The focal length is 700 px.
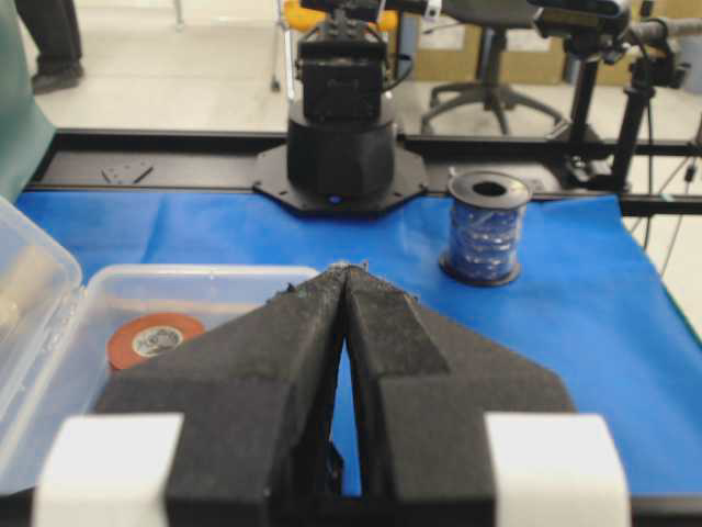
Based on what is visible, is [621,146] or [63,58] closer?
[621,146]

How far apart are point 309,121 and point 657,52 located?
40.6 cm

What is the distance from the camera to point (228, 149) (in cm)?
85.0

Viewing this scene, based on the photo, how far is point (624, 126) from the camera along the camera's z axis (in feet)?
2.64

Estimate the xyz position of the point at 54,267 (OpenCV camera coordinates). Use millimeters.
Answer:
(-200, 6, 492)

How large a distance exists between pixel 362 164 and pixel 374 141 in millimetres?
26

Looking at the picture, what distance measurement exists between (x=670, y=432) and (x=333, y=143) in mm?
384

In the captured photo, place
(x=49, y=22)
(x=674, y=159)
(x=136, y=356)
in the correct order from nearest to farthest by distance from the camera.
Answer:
(x=136, y=356)
(x=674, y=159)
(x=49, y=22)

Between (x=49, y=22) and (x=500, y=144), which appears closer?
(x=500, y=144)

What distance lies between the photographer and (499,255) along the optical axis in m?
0.60

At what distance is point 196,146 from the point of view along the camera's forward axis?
85.0cm

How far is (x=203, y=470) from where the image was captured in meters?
0.06

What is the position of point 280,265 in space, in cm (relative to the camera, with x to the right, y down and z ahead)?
(-5.2, 0.6, 62.3)

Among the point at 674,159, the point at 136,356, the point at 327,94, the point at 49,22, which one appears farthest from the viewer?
the point at 49,22

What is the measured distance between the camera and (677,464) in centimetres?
45.8

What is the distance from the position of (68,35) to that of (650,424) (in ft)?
10.31

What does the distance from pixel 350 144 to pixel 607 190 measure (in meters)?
0.33

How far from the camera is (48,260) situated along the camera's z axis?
49.0cm

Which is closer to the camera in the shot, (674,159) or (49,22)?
(674,159)

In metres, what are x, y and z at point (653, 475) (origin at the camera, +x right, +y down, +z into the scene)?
(0.204, 0.140, 0.449)

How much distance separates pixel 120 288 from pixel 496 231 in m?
0.30

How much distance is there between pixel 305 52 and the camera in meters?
0.66

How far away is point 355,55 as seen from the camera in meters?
0.66
